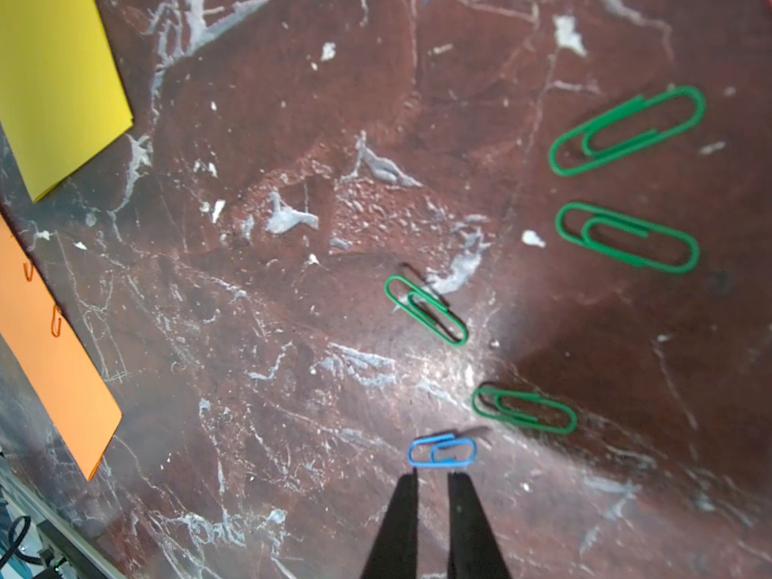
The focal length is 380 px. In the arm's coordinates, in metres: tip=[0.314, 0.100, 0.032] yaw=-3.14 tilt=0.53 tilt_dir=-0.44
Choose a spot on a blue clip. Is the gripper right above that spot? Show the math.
Blue clip: at (446, 440)
Going straight down, the gripper lands at: (471, 437)
Error right in the image ≈ -0.008 m
Error up in the image ≈ -0.005 m
Image right, in the arm's axes = (cos(yaw), sin(yaw)) = (cos(-3.14), sin(-3.14)) = (-1.000, -0.002)
Image up, in the arm's axes = (-sin(yaw), cos(yaw)) = (0.002, -1.000)
Move = error right × image right + error up × image up = -0.008 × (-1.000, -0.002) + (-0.005) × (0.002, -1.000) = (0.008, 0.005) m
Target = tip + move = (0.314, 0.100) + (0.008, 0.005) = (0.322, 0.105) m
Distance to move = √(0.008² + 0.005²) = 0.009 m
Lined up (within 0.02 m)? 0.009 < 0.02, so yes
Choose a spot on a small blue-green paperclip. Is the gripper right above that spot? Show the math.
Small blue-green paperclip: at (608, 218)
Going straight down, the gripper lands at: (471, 437)
Error right in the image ≈ 0.032 m
Error up in the image ≈ 0.064 m
Image right, in the arm's axes = (cos(yaw), sin(yaw)) = (cos(-3.14), sin(-3.14)) = (-1.000, -0.002)
Image up, in the arm's axes = (-sin(yaw), cos(yaw)) = (0.002, -1.000)
Move = error right × image right + error up × image up = 0.032 × (-1.000, -0.002) + 0.064 × (0.002, -1.000) = (-0.032, -0.064) m
Target = tip + move = (0.314, 0.100) + (-0.032, -0.064) = (0.282, 0.036) m
Distance to move = √((-0.032)² + (-0.064)²) = 0.072 m
Lined up (within 0.02 m)? 0.072 ≥ 0.02, so no
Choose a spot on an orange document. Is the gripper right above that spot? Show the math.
Orange document: at (3, 277)
Going straight down, the gripper lands at: (471, 437)
Error right in the image ≈ -0.408 m
Error up in the image ≈ -0.006 m, ignoring height (the point only appears above the landing spot because of the viewpoint)
Image right, in the arm's axes = (cos(yaw), sin(yaw)) = (cos(-3.14), sin(-3.14)) = (-1.000, -0.002)
Image up, in the arm's axes = (-sin(yaw), cos(yaw)) = (0.002, -1.000)
Move = error right × image right + error up × image up = -0.408 × (-1.000, -0.002) + (-0.006) × (0.002, -1.000) = (0.408, 0.007) m
Target = tip + move = (0.314, 0.100) + (0.408, 0.007) = (0.722, 0.107) m
Distance to move = √(0.408² + 0.007²) = 0.408 m
Lined up (within 0.02 m)? 0.408 ≥ 0.02, so no
